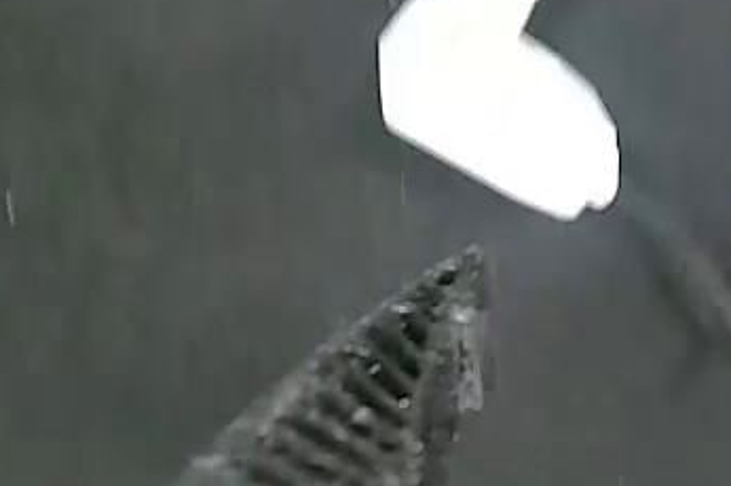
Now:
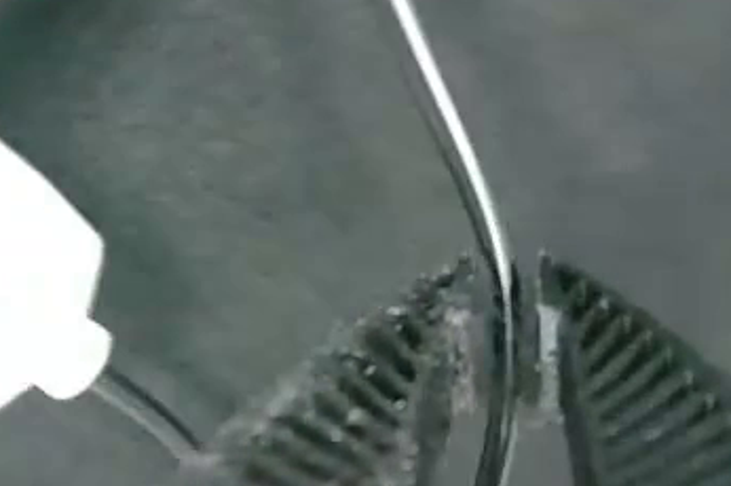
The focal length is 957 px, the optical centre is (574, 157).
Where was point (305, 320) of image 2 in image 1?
[616, 230]
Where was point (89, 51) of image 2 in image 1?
[587, 28]
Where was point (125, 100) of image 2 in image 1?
[591, 63]
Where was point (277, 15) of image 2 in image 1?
[692, 43]
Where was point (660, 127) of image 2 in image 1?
out of view
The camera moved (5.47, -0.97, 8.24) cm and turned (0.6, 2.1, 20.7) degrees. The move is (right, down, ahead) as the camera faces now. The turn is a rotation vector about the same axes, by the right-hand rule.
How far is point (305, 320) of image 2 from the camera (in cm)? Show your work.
In image 1: (616, 230)
Lens distortion: small
Without the rotation = (616, 230) rotated by (-0.6, -2.1, -20.7) degrees = (607, 226)
Disparity in x = 607 - 305 = 302 px
Pixels from centre = 607 - 574 = 33 px
Depth = (focal length * move right - pixels from centre * move ahead) / disparity = (957 * 5.47 - 33 * 8.24) / 302 = (5234.79 - 271.92) / 302 = 4962.87 / 302 = 16.4 cm
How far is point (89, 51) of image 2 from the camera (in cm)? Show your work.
In image 1: (587, 28)
Lens distortion: small
Without the rotation = (587, 28) rotated by (-0.6, -2.1, -20.7) degrees = (508, 48)
Disparity in x = 508 - 89 = 419 px
Pixels from centre = 508 - 574 = -66 px
Depth = (focal length * move right - pixels from centre * move ahead) / disparity = (957 * 5.47 - (-66) * 8.24) / 419 = (5234.79 - (-543.84)) / 419 = 5778.63 / 419 = 13.8 cm
